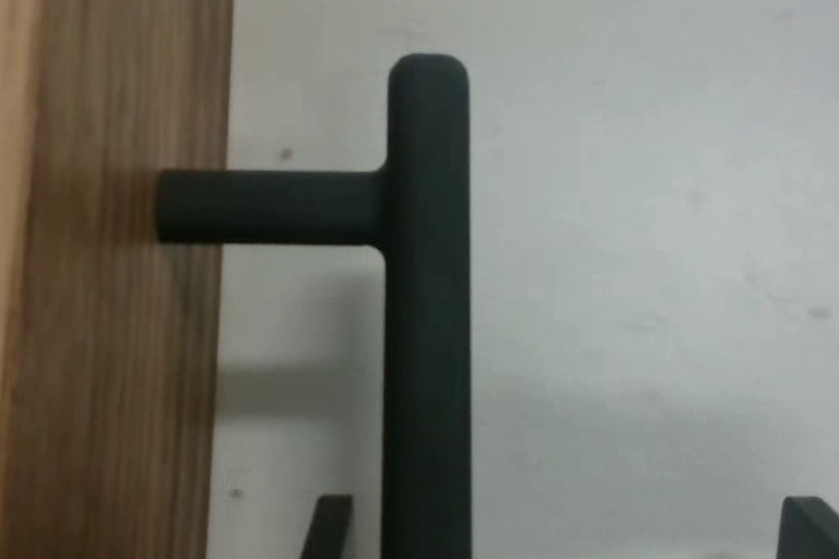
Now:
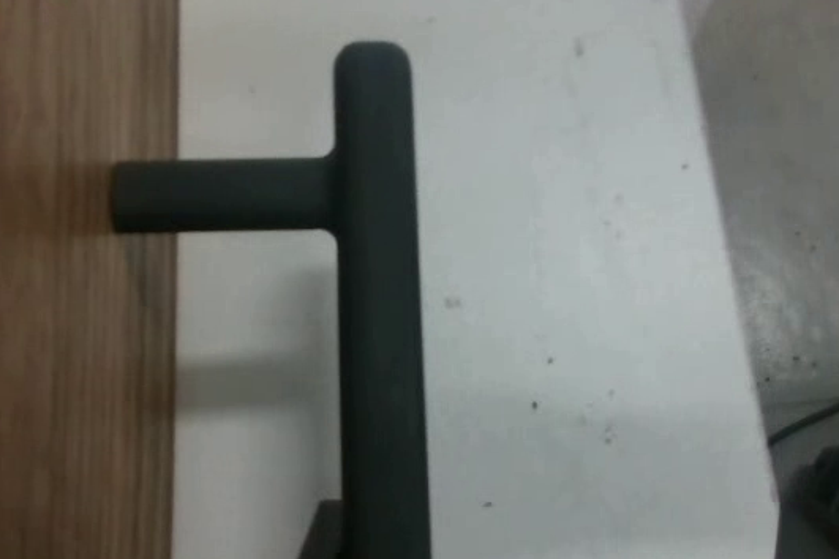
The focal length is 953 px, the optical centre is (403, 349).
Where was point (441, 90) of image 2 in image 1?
[809, 73]
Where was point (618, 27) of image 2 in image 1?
out of view
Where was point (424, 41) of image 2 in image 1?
[789, 21]
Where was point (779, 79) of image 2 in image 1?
out of view
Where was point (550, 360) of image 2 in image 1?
out of view
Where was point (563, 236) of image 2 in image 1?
out of view
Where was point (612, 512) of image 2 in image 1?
out of view
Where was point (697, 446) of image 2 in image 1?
out of view
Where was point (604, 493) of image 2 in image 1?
out of view
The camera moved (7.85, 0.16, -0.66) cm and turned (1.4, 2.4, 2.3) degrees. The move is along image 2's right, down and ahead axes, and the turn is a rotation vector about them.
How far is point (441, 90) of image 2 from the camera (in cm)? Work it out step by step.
In image 1: (809, 73)
Lens distortion: small
Corrected for the turn = (809, 73) rotated by (-1.4, -2.4, -2.3) degrees = (749, 87)
Shift in x = 749 - 441 = 308 px
Pixels from centre = 749 - 403 = 346 px
Depth = (focal length * move right - pixels from centre * move ahead) / shift = (953 * 7.85 - 346 * (-0.66)) / 308 = (7481.05 - (-228.36)) / 308 = 7709.41 / 308 = 25.0 cm
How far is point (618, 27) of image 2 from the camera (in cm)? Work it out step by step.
In image 1: out of view, so can't triangulate
Estimated depth ≈ 25.4 cm
